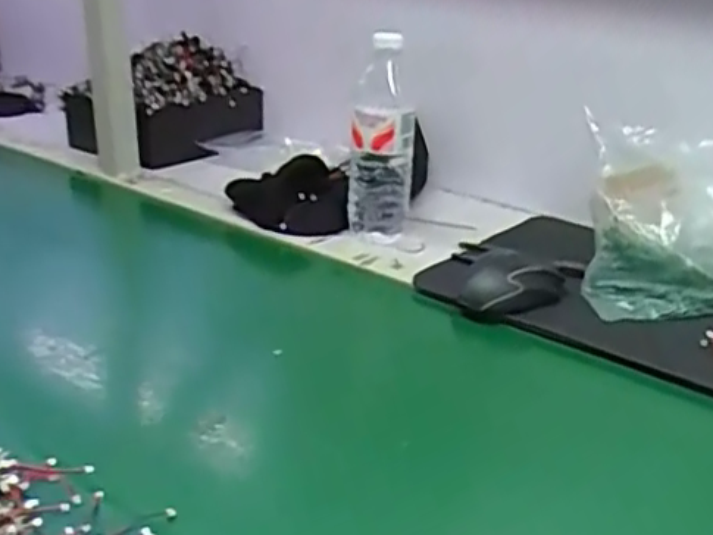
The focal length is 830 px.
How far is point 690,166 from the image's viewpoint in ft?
2.991

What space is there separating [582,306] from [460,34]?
1.570ft

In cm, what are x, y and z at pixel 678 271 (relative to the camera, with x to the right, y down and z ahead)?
(31.9, 0.4, 80.7)

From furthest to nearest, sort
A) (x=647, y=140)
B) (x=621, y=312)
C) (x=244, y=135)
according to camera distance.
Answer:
1. (x=244, y=135)
2. (x=647, y=140)
3. (x=621, y=312)

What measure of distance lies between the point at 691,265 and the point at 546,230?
0.252 m

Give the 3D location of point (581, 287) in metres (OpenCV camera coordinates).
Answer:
(0.230, 0.020, 0.836)

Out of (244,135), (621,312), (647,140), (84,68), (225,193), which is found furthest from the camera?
(84,68)

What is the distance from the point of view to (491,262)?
2.622ft

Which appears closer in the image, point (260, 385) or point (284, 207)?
point (284, 207)

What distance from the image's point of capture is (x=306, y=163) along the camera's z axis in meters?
1.016

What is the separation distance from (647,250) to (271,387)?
0.627 meters

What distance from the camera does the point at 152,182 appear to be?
1.077 m

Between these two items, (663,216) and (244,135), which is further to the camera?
(244,135)

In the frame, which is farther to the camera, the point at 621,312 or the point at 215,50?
the point at 215,50

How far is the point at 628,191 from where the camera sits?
2.792 feet

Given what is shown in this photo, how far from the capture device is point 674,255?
80.5cm

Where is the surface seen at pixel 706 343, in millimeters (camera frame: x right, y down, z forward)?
(315, 68, 732)

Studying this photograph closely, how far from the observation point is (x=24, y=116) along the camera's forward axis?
4.526ft

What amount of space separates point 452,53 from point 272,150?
282mm

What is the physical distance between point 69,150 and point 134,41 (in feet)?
0.803

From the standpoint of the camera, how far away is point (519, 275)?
0.783m

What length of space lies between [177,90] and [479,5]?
44.3cm

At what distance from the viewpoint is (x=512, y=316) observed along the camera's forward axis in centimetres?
76.8
